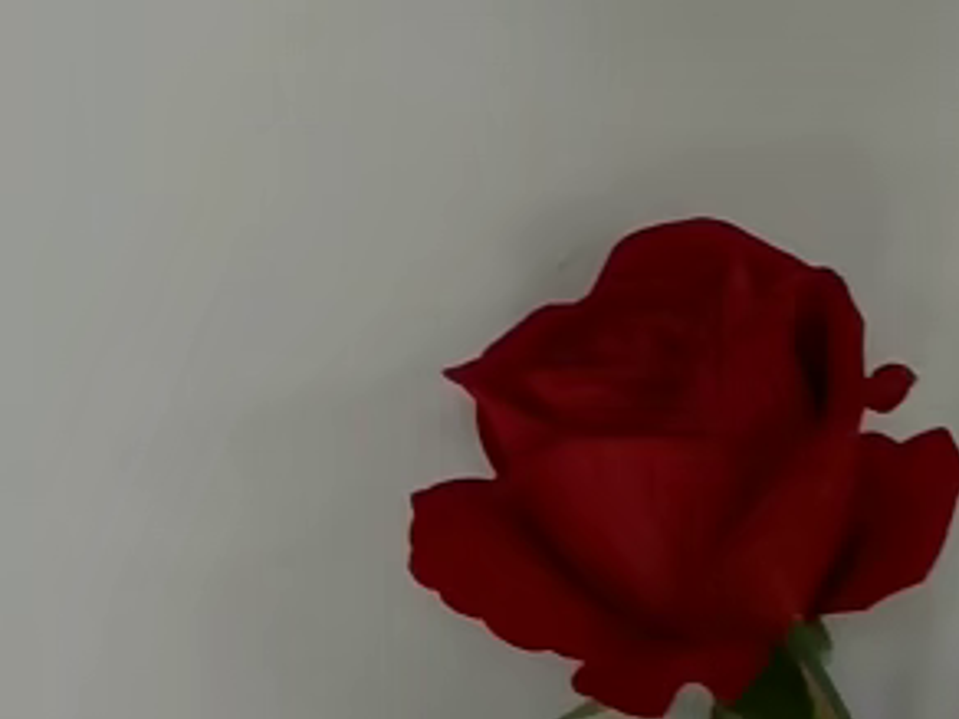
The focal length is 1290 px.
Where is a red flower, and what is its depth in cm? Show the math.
Location: (701, 451)
Edge pixels: (481, 618), (861, 347)
Apparent size = sqrt((861 - 481)^2 + (618 - 347)^2) = 467 px
Actual size ≈ 7.4 cm
Distance = focal length * actual size / apparent size = 1290 * 7.4 / 467 = 20.4 cm
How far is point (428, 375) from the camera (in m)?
0.246
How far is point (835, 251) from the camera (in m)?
0.256
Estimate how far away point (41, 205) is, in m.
0.234
